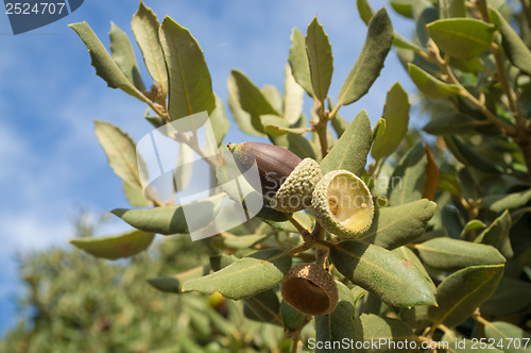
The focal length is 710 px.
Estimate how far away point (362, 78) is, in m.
0.266
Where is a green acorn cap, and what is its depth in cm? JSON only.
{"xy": [343, 204], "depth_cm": 21.2}
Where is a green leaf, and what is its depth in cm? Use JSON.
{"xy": [170, 216], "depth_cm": 25.7}
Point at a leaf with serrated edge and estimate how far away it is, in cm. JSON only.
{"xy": [245, 275], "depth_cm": 20.7}
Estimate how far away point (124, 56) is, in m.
0.273
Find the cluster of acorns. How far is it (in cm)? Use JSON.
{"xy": [315, 196], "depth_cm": 20.8}
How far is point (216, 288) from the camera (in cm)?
20.1
